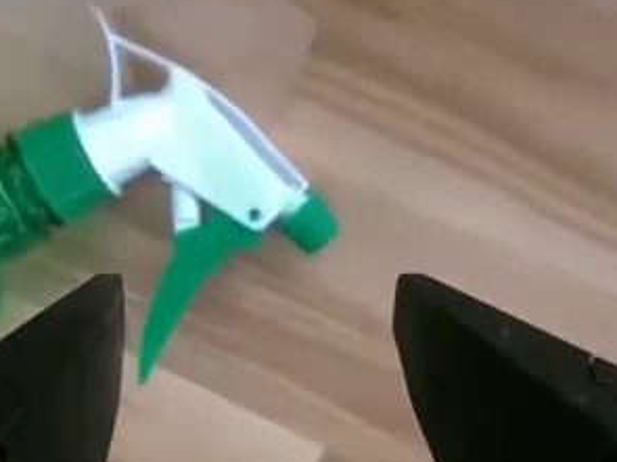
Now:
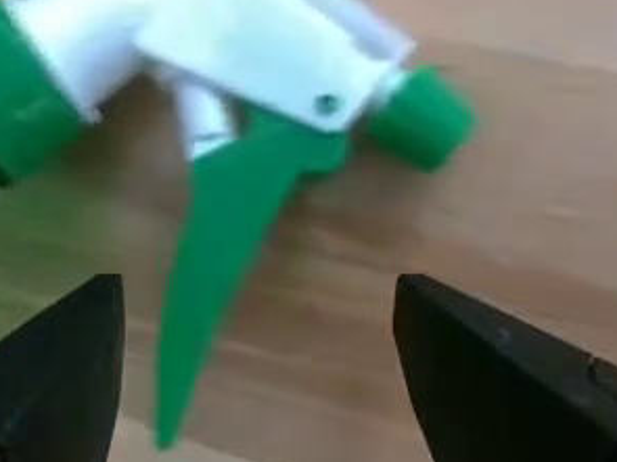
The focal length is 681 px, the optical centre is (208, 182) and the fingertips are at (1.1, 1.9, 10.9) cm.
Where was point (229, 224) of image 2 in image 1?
[192, 272]
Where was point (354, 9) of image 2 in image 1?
[279, 157]
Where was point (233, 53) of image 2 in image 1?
[206, 174]
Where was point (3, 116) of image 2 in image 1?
[65, 194]
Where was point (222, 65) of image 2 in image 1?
[199, 181]
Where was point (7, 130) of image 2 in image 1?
[66, 201]
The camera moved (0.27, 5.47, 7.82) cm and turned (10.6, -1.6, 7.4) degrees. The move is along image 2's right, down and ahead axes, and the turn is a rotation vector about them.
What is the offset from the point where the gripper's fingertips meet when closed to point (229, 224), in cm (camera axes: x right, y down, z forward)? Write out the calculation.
Same point in image 1: (192, 272)
Lens distortion: small
Without the rotation = (192, 272) rotated by (-10.6, 1.6, -7.4) degrees = (231, 405)
Shift in y = 405 - 224 = 181 px
Pixels from centre = 405 - 182 = 223 px
Depth = (focal length * move down - pixels from centre * move ahead) / shift = (681 * 5.47 - 223 * 7.82) / 181 = (3725.07 - 1743.86) / 181 = 1981.21 / 181 = 10.9 cm
Right of the camera = (x - centre x) * depth / focal length = (229 - 208) * 10.9 / 681 = 0.3 cm
Down from the camera = (y - centre y) * depth / focal length = (224 - 182) * 10.9 / 681 = 0.7 cm
From the fingertips = (right, down, depth) - fingertips = (0.3, 0.7, 10.9) - (1.1, 1.9, 10.9) = (-0.8, -1.2, 0.0) cm
Would the fingertips close on that exact spot? maybe
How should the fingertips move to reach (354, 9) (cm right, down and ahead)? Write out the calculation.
Same point in image 1: (279, 157)
Lens distortion: small
Without the rotation = (279, 157) rotated by (-10.6, 1.6, -7.4) degrees = (303, 273)
Shift in y = 273 - 9 = 264 px
Pixels from centre = 273 - 182 = 91 px
Depth = (focal length * move down - pixels from centre * move ahead) / shift = (681 * 5.47 - 91 * 7.82) / 264 = (3725.07 - 711.62) / 264 = 3013.45 / 264 = 11.4 cm
Right of the camera = (x - centre x) * depth / focal length = (354 - 208) * 11.4 / 681 = 2.4 cm
Down from the camera = (y - centre y) * depth / focal length = (9 - 182) * 11.4 / 681 = -2.9 cm
From the fingertips = (right, down, depth) - fingertips = (2.4, -2.9, 11.4) - (1.1, 1.9, 10.9) = (1.3, -4.8, 0.5) cm
Would the fingertips close on that exact spot? no
